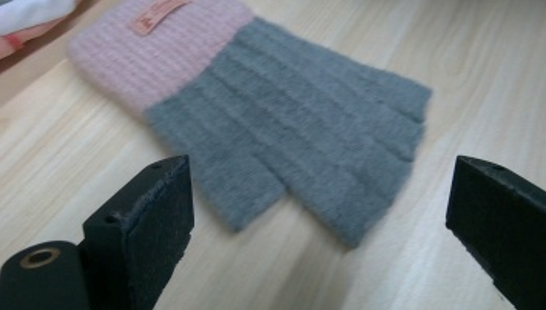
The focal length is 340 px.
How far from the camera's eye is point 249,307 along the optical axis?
0.126 m

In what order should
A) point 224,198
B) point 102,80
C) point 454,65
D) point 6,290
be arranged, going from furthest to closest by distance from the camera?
1. point 454,65
2. point 102,80
3. point 224,198
4. point 6,290

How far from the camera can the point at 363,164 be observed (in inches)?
5.94

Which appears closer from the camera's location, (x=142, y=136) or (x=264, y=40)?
(x=142, y=136)

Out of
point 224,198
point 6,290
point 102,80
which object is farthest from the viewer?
point 102,80

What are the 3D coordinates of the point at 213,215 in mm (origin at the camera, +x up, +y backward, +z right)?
(-25, -140, -24)

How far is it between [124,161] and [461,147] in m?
0.161

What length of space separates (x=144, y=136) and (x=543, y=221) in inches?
5.70

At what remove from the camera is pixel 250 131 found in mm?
154

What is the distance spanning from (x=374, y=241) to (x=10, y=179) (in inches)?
5.96

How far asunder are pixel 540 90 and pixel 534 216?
172 millimetres

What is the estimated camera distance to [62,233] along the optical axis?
13.3 cm

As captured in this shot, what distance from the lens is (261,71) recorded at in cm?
16.7

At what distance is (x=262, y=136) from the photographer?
0.154 meters

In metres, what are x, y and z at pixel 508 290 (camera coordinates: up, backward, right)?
(-0.029, -0.067, 0.050)

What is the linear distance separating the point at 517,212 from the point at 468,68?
0.152 meters

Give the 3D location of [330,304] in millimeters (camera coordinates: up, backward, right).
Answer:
(-58, -129, 23)

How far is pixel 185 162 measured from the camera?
91 millimetres

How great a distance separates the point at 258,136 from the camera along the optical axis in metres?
0.154

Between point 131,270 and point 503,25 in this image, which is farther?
point 503,25

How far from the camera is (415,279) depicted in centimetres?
13.5

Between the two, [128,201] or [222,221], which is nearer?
[128,201]

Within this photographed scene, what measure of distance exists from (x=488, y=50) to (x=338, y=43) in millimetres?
95
